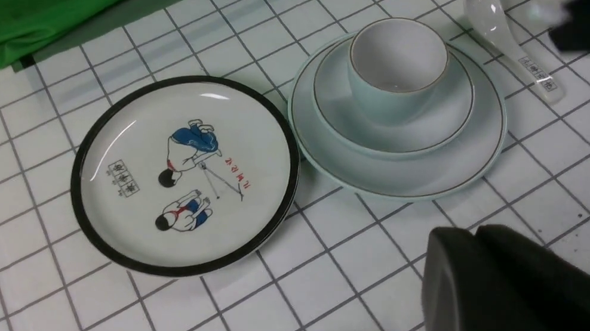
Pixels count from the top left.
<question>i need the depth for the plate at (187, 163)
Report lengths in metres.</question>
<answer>0.465 metres or so.</answer>
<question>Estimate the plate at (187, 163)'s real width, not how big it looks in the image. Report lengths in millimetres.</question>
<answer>About 186 millimetres, judging by the image.</answer>
